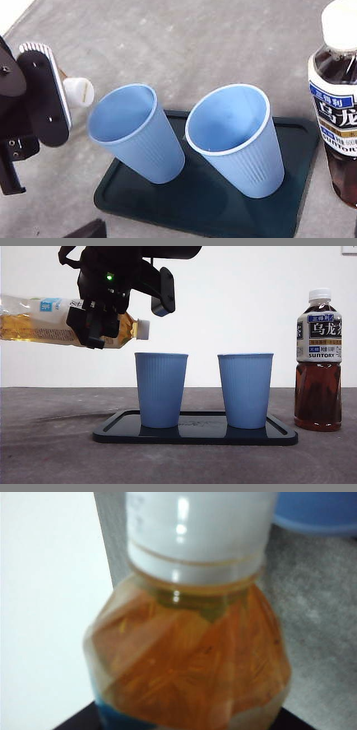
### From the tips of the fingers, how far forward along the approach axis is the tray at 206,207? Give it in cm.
26.2

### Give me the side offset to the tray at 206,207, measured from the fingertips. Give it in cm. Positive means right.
-2.7

